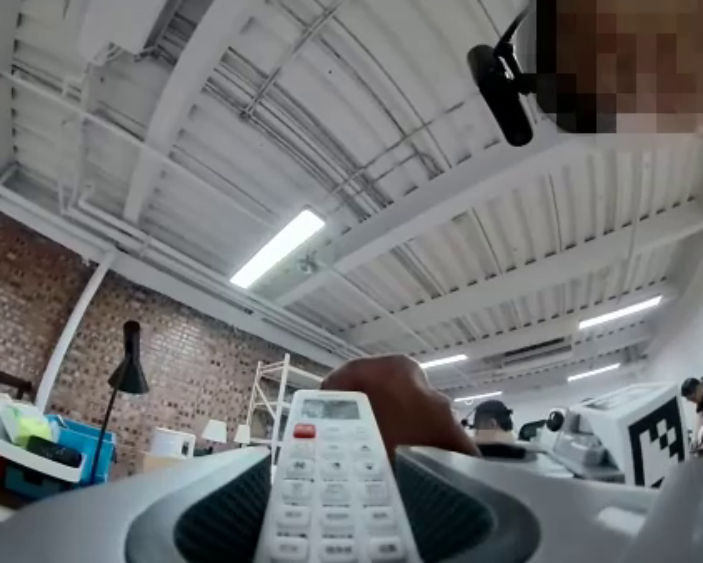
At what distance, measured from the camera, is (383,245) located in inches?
89.44

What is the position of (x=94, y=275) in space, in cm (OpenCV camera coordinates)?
(-254.4, -17.2, 181.1)

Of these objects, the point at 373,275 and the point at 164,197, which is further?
the point at 373,275

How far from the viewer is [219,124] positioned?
1.700 meters

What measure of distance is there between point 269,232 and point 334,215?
0.714 metres

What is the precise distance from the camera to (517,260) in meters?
2.704

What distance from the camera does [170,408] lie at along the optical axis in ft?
6.517

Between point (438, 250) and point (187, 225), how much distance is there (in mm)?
2759

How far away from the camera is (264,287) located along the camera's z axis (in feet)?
10.706

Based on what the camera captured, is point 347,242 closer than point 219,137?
No

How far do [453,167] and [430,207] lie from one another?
1.410ft

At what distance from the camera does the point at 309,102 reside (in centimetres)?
163.9

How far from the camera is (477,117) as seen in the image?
5.388ft

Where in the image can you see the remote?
(335, 513)

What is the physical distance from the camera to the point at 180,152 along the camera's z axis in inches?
71.88

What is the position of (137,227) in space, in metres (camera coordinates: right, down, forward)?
(-2.220, -0.663, 2.145)

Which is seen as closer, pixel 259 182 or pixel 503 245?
pixel 259 182

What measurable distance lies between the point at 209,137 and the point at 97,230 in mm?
1687
